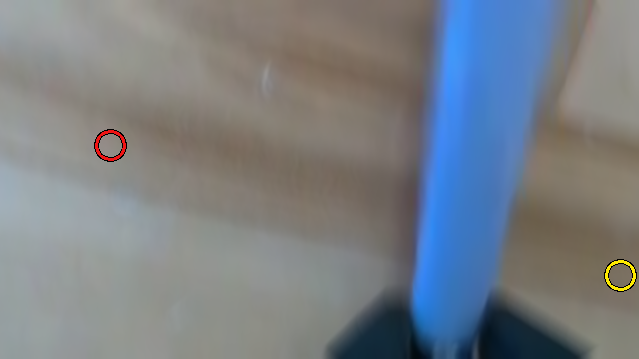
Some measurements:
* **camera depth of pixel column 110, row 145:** 10.0 centimeters.
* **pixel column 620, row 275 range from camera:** 9.7 centimeters.
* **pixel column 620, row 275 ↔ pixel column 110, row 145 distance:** 9.4 centimeters.
